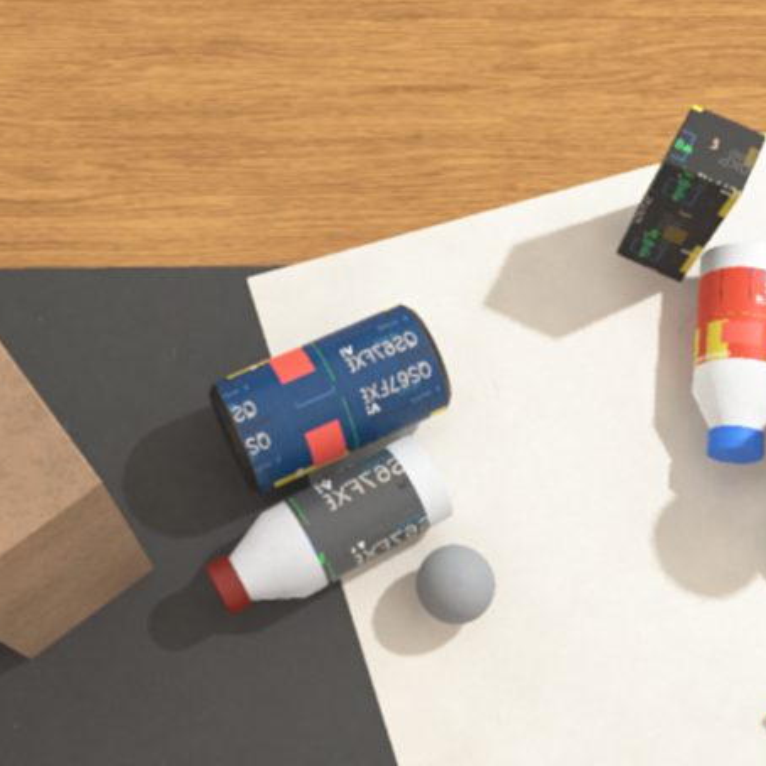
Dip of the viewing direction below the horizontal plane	71°
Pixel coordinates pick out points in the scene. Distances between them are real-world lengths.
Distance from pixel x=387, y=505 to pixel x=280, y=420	2.8 in
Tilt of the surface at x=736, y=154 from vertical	90°
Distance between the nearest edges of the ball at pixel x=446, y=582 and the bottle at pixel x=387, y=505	0.4 in
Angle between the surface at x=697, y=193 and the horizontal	90°
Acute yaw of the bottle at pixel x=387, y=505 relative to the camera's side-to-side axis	30°
